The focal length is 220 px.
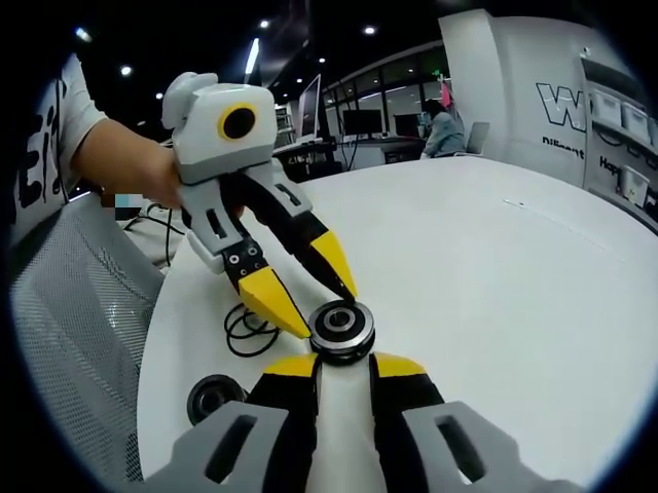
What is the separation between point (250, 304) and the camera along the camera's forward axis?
11.5 cm

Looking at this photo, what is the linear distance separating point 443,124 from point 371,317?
200.0cm

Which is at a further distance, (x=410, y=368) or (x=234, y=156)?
(x=234, y=156)

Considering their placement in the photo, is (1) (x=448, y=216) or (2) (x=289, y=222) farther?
(1) (x=448, y=216)

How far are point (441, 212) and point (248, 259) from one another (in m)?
0.281

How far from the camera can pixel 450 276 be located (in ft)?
0.571

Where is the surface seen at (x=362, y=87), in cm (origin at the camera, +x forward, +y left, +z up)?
(345.1, -46.0, 331.8)

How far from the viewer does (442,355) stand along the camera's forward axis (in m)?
0.113

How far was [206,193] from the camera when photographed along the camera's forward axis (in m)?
0.124

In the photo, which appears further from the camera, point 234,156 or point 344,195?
point 344,195

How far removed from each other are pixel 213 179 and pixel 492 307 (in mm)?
229

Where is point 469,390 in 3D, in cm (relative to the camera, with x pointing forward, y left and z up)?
(8.7, -7.3, -7.8)

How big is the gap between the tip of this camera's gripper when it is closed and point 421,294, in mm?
77

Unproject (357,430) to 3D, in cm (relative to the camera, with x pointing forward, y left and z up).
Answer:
(8.3, -0.9, -9.1)

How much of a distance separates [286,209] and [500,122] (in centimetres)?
228.2

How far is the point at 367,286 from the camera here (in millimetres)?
183

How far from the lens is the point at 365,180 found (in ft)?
1.711

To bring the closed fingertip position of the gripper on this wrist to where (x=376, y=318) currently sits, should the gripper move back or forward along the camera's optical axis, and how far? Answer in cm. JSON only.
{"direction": "forward", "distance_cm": 2.5}

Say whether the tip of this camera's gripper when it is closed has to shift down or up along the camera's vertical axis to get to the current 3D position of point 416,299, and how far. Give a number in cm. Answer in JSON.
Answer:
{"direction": "up", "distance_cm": 2.5}

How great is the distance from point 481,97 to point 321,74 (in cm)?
192.1

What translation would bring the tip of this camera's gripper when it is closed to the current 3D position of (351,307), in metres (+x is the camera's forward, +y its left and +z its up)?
(0.011, -0.003, 0.026)

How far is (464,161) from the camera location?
2.280 ft

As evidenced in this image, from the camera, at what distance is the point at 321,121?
644mm

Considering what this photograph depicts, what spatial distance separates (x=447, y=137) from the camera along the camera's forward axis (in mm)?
1549

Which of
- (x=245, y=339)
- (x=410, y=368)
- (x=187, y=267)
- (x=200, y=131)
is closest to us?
(x=410, y=368)

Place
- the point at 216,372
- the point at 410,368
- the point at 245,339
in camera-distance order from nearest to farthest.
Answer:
the point at 410,368, the point at 216,372, the point at 245,339

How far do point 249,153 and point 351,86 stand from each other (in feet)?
15.753
